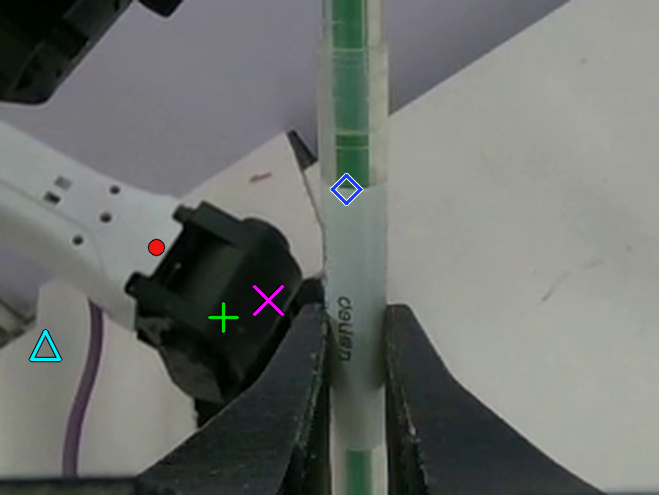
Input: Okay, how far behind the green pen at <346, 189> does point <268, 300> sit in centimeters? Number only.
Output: 35.3
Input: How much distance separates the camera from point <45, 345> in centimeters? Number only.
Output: 77.9
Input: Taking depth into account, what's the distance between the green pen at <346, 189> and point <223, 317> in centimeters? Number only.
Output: 34.1
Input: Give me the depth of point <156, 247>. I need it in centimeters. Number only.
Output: 47.1
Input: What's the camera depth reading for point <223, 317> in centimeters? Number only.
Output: 46.1
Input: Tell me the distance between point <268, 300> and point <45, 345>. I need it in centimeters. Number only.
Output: 36.6
